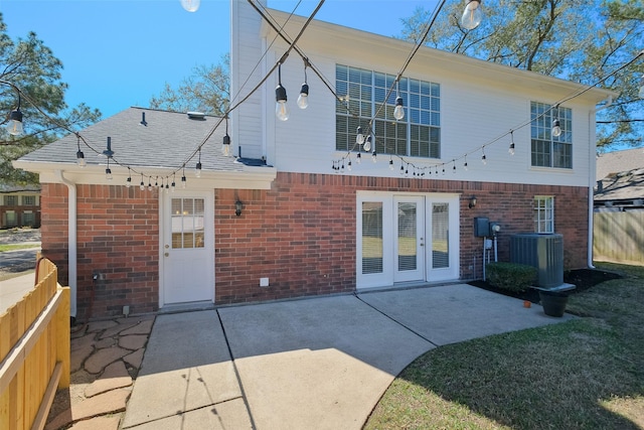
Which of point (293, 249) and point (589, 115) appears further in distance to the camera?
point (589, 115)

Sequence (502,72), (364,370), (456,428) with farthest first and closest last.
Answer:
(502,72) → (364,370) → (456,428)

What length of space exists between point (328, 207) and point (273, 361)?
3475 mm

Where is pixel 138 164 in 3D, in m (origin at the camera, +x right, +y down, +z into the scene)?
(-3.08, -0.84, 4.86)

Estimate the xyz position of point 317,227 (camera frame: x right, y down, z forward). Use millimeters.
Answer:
(-98, 260, 6242)

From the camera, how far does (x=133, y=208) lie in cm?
508

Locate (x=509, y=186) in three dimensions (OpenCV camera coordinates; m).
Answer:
(5.37, -0.81, 8.27)

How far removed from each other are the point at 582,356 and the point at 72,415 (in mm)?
5592

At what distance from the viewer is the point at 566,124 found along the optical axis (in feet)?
30.0

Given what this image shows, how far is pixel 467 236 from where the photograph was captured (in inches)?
304

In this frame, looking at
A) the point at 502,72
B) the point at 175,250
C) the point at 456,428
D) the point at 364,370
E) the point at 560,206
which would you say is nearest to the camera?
the point at 456,428

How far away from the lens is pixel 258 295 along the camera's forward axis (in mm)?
5805

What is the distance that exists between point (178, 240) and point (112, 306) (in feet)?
4.90

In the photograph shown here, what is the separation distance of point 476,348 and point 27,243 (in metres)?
23.0

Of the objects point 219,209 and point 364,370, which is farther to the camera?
point 219,209

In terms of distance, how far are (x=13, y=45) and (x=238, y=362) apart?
14104 millimetres

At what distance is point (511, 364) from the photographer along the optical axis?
346 centimetres

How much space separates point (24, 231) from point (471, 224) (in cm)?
3279

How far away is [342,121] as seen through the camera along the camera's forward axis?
21.4 feet

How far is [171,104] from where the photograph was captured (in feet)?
53.0

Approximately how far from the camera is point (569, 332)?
438 centimetres

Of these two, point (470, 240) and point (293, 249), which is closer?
point (293, 249)

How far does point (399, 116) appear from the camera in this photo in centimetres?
326
